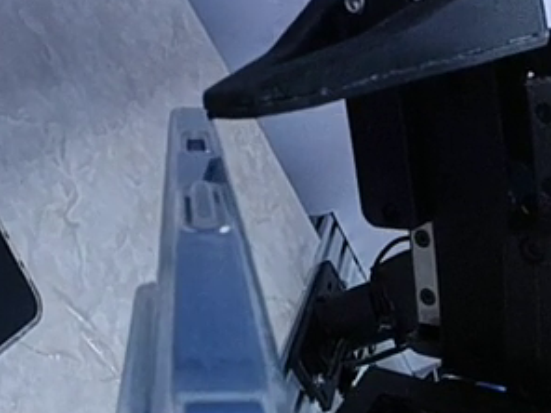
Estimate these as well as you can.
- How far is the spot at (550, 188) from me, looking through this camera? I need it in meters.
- Around 0.164m.
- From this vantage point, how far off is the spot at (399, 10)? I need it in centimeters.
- Looks like 14.7cm.
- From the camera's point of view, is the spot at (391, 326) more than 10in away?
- Yes.
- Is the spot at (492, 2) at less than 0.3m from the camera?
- Yes.
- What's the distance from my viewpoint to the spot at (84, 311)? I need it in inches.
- I'd say 14.2in.
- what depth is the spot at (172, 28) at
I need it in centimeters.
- Close to 62.9cm.
